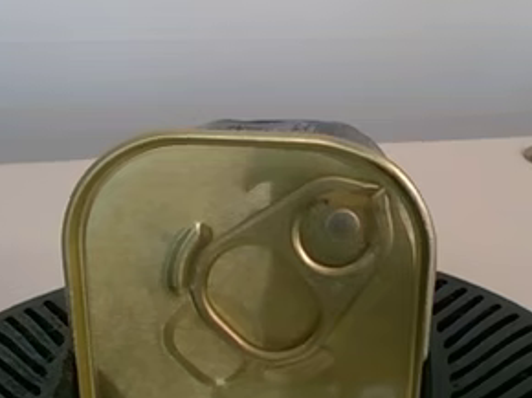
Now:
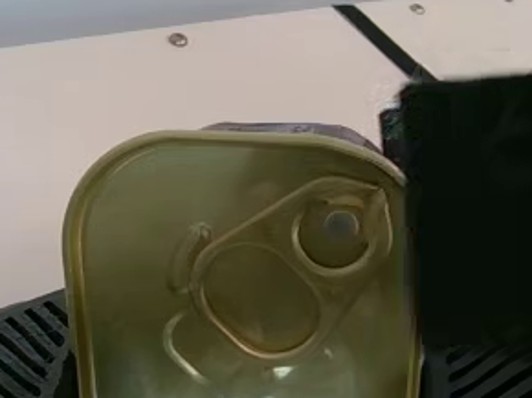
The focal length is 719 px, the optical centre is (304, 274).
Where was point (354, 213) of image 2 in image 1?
moved
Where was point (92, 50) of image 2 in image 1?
[425, 160]
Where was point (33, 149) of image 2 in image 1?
hidden
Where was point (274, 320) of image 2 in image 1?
moved
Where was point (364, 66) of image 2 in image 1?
out of view
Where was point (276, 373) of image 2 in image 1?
moved
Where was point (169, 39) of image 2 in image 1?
[524, 154]
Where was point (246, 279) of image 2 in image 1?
moved
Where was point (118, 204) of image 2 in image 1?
moved
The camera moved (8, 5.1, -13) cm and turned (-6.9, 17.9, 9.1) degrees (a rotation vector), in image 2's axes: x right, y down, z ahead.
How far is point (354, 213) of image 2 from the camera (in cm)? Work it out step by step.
Match in image 1: it moved, so can't triangulate
Estimated depth ≈ 10.2 cm
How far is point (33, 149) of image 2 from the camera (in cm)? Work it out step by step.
Match in image 1: hidden, so can't triangulate
Estimated depth ≈ 41.6 cm
